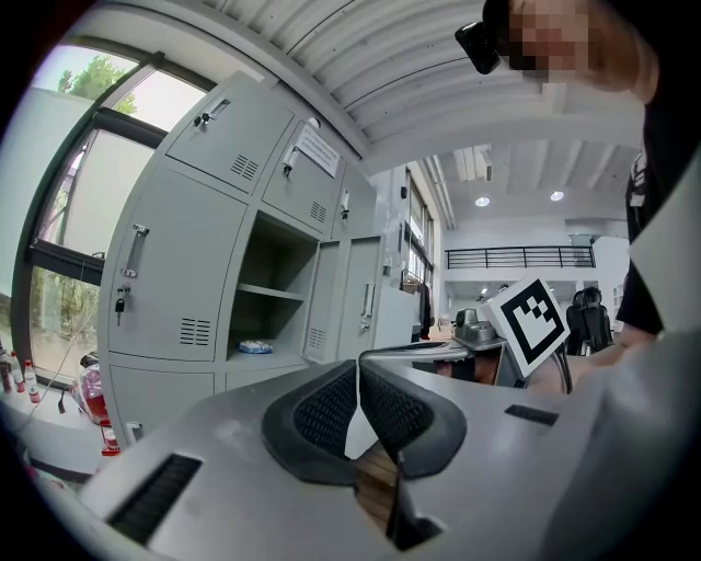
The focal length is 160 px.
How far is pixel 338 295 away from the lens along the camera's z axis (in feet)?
1.641

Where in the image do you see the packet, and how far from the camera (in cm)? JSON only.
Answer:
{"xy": [254, 347], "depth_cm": 44.5}

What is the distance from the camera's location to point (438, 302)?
538.7 centimetres

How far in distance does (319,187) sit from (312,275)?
34.0cm

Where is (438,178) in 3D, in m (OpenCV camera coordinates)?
(2.627, -3.138, 4.290)

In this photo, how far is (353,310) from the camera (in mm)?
476

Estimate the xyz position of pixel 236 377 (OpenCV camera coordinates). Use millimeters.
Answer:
(-312, 260, 348)

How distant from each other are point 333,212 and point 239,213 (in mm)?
368

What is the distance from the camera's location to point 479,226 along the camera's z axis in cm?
569.6

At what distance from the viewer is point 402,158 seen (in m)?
1.411

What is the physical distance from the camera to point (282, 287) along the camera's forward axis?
72.9 centimetres

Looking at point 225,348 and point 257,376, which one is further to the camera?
point 257,376

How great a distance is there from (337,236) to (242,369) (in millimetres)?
571

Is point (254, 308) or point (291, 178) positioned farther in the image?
point (254, 308)

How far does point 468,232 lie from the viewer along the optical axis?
5.938 metres

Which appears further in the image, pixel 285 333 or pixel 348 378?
pixel 285 333

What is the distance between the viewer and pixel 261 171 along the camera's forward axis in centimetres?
39.9

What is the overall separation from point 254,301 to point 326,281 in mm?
482
